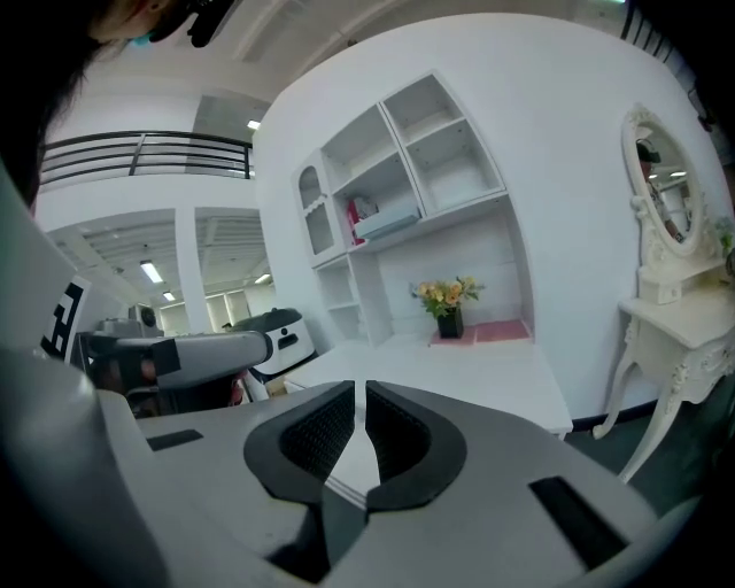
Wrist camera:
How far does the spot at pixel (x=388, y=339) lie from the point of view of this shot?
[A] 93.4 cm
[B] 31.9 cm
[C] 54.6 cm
A

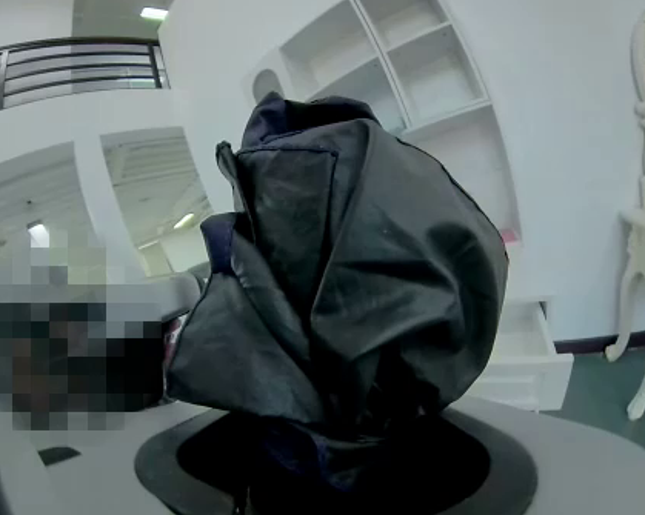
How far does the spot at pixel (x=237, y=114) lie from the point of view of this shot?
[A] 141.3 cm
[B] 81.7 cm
A

